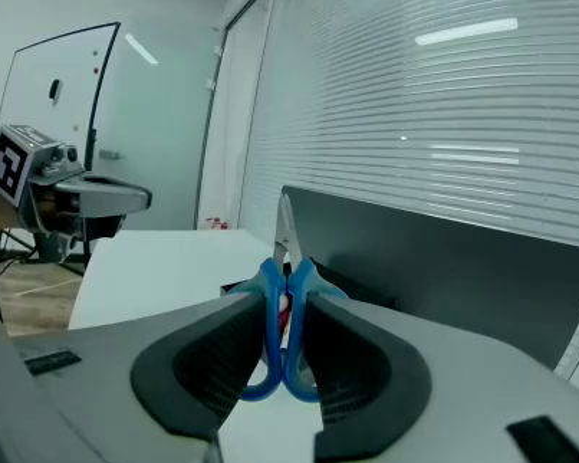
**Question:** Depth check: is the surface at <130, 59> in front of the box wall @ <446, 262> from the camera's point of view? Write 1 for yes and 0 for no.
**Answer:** 0

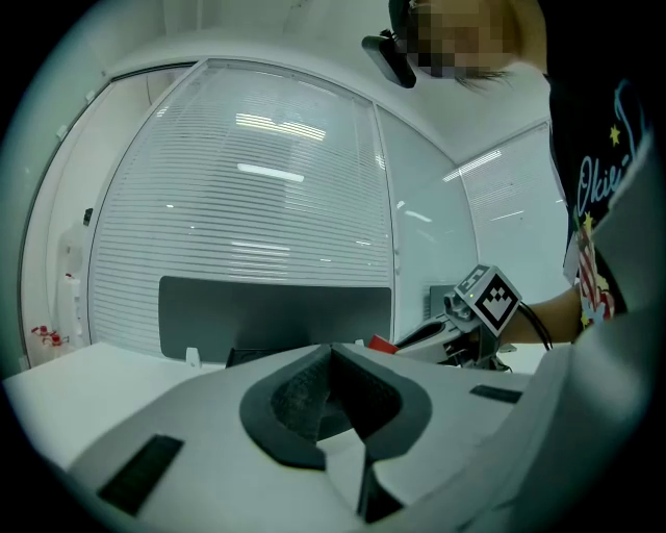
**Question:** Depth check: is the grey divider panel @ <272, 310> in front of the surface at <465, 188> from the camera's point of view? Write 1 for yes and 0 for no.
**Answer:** 1

